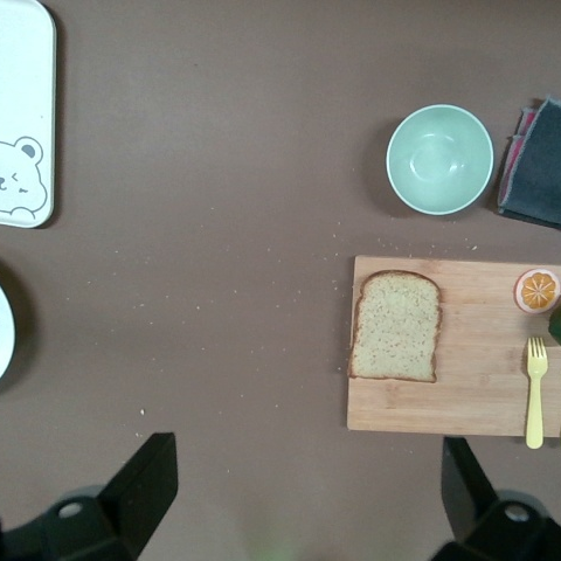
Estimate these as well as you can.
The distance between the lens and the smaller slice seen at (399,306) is 58cm.
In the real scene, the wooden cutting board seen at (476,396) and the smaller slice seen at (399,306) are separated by 16cm, point to point.
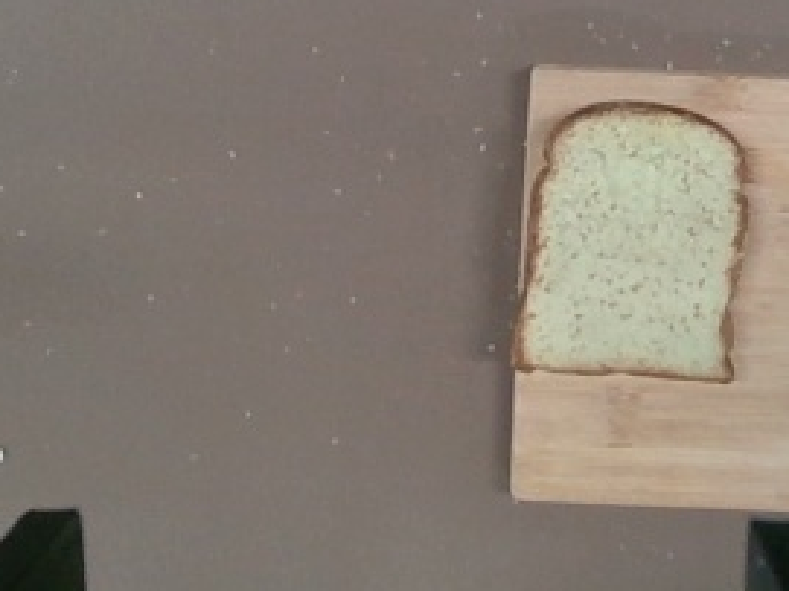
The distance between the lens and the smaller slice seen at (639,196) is 58cm.
